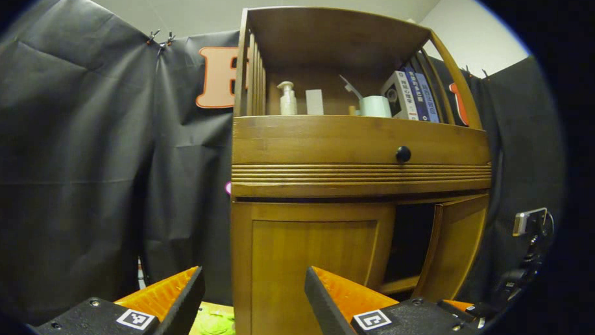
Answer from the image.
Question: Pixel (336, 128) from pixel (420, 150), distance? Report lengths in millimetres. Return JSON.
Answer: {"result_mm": 162}

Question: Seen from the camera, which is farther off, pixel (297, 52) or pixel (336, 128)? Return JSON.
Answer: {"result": "pixel (297, 52)"}

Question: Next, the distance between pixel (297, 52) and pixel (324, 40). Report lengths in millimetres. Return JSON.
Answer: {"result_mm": 113}

